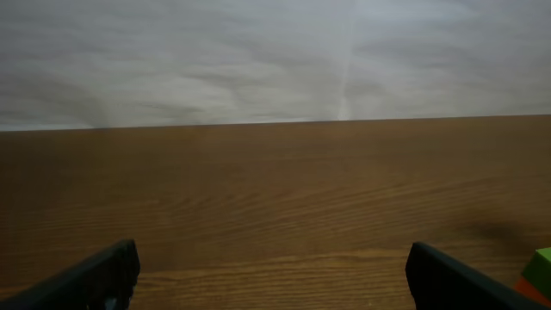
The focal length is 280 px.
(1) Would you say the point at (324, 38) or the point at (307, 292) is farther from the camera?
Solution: Between the point at (324, 38) and the point at (307, 292), the greater distance from the camera belongs to the point at (324, 38).
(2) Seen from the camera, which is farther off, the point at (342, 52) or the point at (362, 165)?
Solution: Of the point at (342, 52) and the point at (362, 165), the more distant from the viewpoint is the point at (342, 52).
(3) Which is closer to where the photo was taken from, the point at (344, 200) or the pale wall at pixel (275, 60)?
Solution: When the point at (344, 200) and the pale wall at pixel (275, 60) are compared by distance to the camera, the closer is the point at (344, 200).
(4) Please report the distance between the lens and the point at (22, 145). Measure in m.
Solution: The distance between the lens and the point at (22, 145) is 0.530 meters.
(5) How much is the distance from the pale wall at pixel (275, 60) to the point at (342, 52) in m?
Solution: The segment joining the pale wall at pixel (275, 60) and the point at (342, 52) has a length of 0.144 meters.
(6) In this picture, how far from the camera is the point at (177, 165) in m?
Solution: The point at (177, 165) is at a depth of 0.480 meters.
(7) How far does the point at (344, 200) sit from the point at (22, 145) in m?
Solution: Measured point to point, the point at (22, 145) and the point at (344, 200) are 0.601 meters apart.
